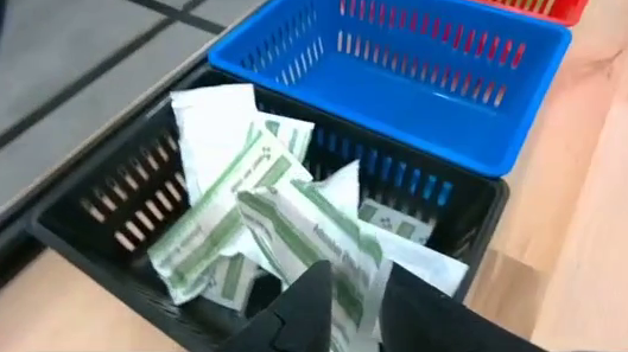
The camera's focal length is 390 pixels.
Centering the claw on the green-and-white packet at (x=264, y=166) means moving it 3.6 cm to the left and 1.6 cm up.
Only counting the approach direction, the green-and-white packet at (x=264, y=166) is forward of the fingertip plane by 7.2 cm.
